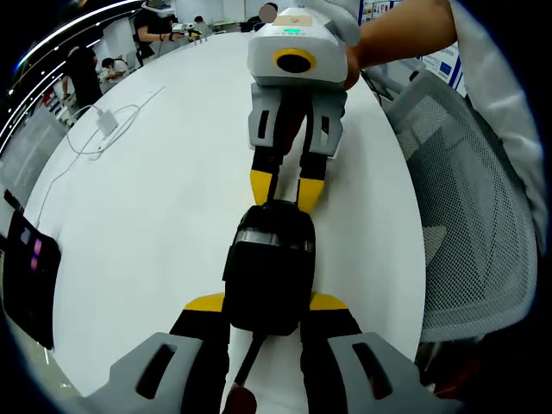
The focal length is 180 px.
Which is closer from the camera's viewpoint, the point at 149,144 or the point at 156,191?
the point at 156,191

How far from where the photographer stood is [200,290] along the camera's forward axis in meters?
0.152

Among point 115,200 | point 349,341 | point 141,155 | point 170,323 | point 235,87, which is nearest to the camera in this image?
point 349,341

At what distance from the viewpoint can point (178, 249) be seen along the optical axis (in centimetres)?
17.0

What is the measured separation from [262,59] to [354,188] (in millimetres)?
174

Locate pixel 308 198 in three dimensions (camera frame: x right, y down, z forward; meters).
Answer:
(0.034, -0.009, 0.162)

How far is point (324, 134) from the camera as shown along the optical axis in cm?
15.1

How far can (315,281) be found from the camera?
0.159 meters

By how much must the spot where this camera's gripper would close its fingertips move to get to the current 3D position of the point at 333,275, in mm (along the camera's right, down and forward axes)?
(57, 6, 46)

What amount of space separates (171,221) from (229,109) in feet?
0.722

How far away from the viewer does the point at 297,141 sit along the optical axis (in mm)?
243

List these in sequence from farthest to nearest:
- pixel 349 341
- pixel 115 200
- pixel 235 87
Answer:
1. pixel 235 87
2. pixel 115 200
3. pixel 349 341

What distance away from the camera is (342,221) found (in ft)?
0.615

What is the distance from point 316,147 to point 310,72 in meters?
0.065

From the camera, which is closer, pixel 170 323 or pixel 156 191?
pixel 170 323

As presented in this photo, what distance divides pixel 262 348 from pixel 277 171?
165 mm

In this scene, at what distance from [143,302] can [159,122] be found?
0.315m

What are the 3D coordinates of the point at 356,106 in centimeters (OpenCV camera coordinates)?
(17.9, -21.5, 30.7)

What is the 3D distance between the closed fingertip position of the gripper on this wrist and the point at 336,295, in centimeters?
7.4

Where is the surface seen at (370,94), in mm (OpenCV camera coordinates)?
(255, -294, 347)

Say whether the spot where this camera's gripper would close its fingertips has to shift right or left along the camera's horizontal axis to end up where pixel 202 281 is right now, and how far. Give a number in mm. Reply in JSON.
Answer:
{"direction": "left", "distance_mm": 69}

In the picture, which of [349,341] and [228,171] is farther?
[228,171]

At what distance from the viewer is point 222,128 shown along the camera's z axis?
25.9 centimetres

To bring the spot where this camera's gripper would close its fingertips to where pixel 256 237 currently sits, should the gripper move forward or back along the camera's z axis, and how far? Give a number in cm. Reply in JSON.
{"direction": "back", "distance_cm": 3.7}

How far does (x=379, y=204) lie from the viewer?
0.648 feet

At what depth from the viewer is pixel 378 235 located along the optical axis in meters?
0.179

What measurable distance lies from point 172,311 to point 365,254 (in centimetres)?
20.6
